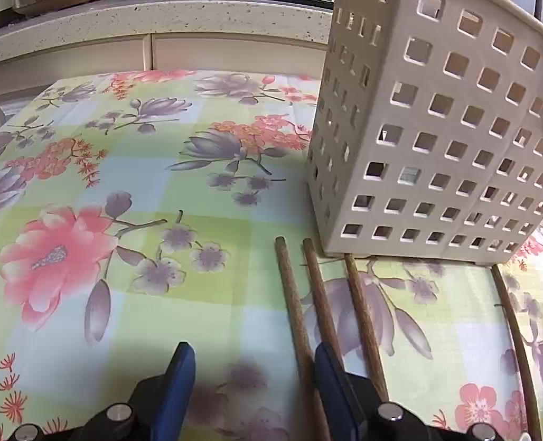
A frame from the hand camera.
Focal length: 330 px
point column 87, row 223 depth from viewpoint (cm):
17.1
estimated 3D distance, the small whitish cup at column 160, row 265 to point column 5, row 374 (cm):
not in this picture
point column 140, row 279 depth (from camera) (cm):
14.8
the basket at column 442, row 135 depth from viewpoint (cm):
11.8
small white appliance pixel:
small white appliance not visible
